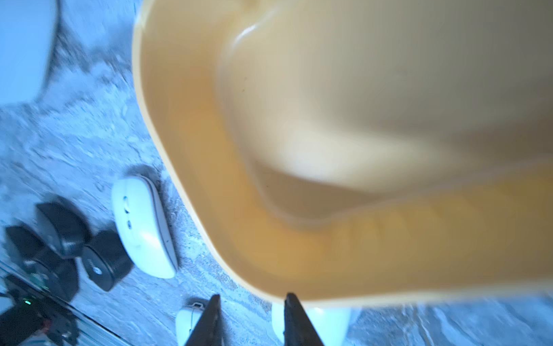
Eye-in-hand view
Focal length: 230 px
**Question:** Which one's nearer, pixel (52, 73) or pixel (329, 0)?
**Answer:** pixel (329, 0)

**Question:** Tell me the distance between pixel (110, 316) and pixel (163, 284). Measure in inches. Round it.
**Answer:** about 6 inches

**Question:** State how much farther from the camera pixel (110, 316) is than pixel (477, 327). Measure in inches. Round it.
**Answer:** about 6 inches

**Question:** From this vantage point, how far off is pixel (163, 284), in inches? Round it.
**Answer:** about 10 inches

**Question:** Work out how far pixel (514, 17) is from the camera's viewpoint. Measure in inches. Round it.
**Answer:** about 5 inches

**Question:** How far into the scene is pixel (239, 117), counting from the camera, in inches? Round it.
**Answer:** about 6 inches

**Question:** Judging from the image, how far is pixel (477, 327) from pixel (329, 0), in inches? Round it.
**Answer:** about 9 inches

